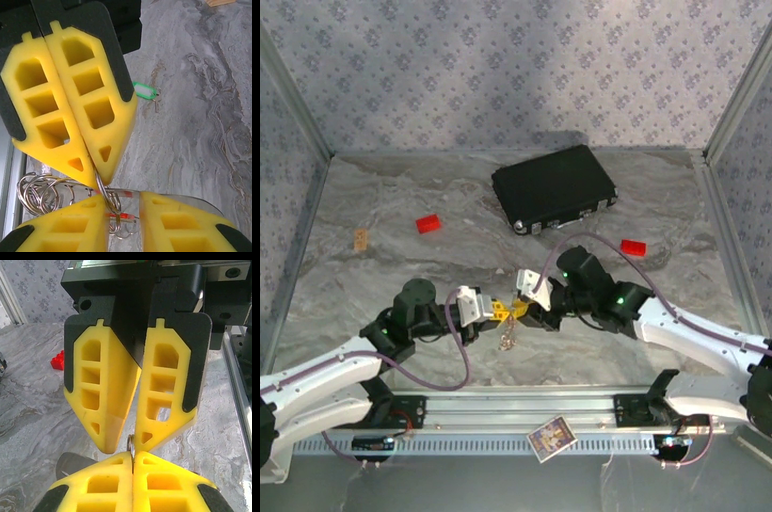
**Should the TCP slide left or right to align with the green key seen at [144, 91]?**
right

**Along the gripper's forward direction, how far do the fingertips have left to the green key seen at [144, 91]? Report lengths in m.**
0.245

